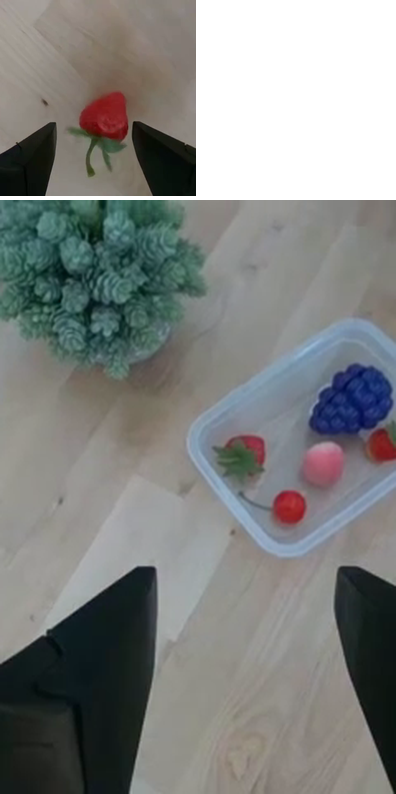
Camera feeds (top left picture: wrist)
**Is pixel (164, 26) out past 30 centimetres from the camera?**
no

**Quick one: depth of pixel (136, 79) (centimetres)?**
Looks like 13.0 centimetres.

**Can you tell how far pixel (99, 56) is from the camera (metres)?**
Estimated at 0.125 metres.

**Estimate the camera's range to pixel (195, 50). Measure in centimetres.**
Somewhere near 12.4 centimetres.

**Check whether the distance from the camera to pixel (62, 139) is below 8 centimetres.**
no

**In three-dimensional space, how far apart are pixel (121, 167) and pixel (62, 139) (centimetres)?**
About 5.6 centimetres.

